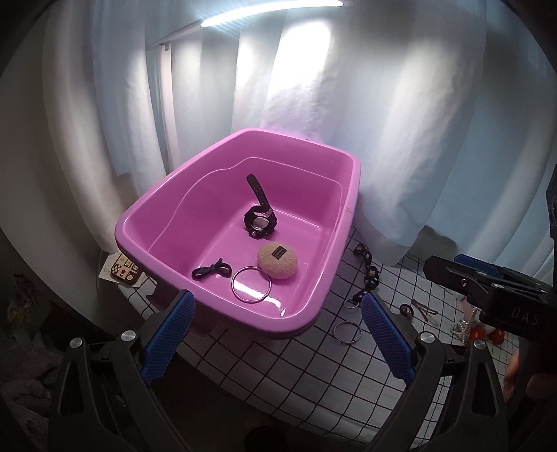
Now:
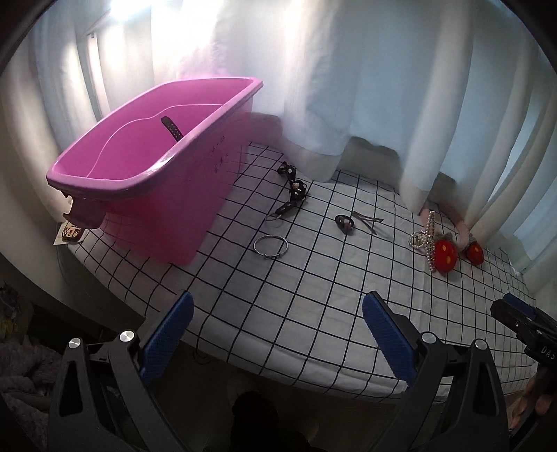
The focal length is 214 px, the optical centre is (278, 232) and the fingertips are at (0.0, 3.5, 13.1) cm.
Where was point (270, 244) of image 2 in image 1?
[347, 330]
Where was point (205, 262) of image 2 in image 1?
[288, 344]
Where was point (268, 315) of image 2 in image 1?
[341, 393]
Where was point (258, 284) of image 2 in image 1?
[335, 367]
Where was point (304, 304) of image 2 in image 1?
[369, 384]
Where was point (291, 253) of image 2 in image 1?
[363, 339]
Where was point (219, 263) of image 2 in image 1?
[302, 345]
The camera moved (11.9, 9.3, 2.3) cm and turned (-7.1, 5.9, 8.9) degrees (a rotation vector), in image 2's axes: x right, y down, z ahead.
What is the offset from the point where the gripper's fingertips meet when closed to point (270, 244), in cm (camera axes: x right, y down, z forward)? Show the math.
Same point in image 1: (347, 330)
Lens distortion: too large to triangulate
Depth by eye ≈ 34.0 cm
Right of the camera = (x − centre x) × depth ÷ focal length = (270 − 278) × 34.0 ÷ 214 = -1.3 cm
Down from the camera = (y − centre y) × depth ÷ focal length = (244 − 232) × 34.0 ÷ 214 = 1.9 cm
Offset = (right, down, depth) − fingertips = (-1.3, 1.9, 34.0) − (0.0, 3.5, 13.1) = (-1.3, -1.6, 20.9) cm
Would the fingertips close on that exact spot? no
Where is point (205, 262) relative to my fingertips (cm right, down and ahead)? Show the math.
Same point in image 1: (288, 344)
Lens distortion: too large to triangulate
Depth by eye ≈ 31.0 cm
Right of the camera ≈ -11.2 cm
Down from the camera ≈ 4.7 cm
Offset = (right, down, depth) − fingertips = (-11.2, 4.7, 31.0) − (0.0, 3.5, 13.1) = (-11.2, 1.2, 17.9) cm
Would the fingertips close on that exact spot? no
